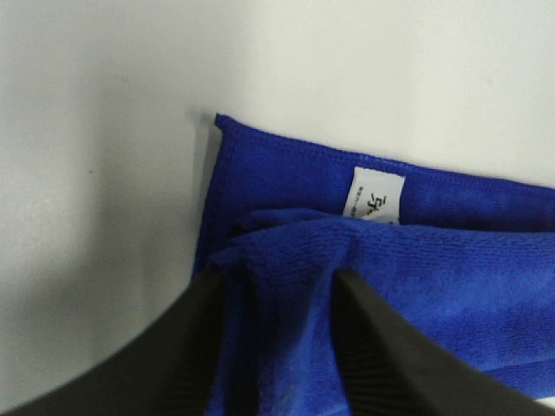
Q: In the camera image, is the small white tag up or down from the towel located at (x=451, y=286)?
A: up
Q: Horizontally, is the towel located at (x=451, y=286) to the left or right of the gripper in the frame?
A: right
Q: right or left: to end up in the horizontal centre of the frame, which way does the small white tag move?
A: left
